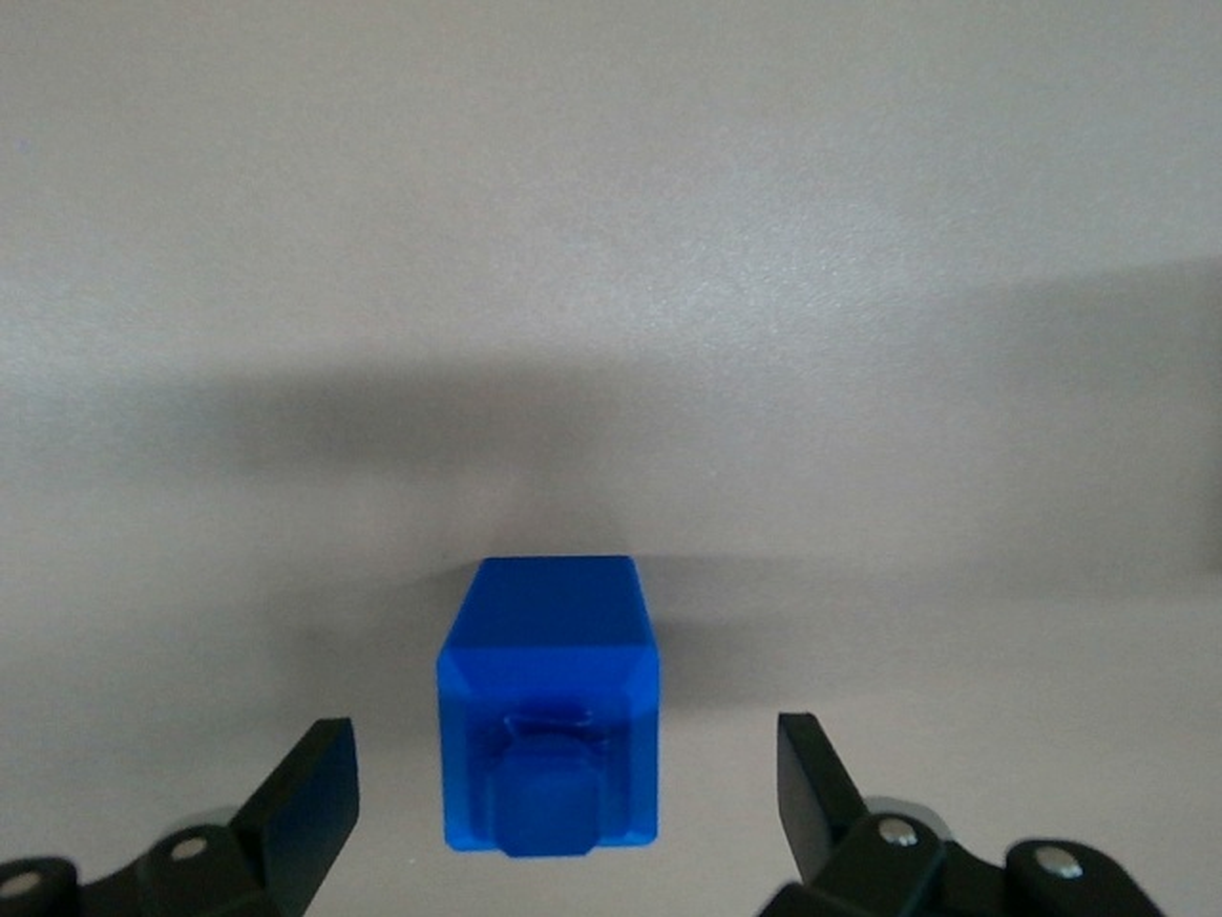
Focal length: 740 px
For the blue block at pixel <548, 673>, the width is 4.5 centimeters.
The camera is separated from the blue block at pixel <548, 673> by 15.0 centimeters.
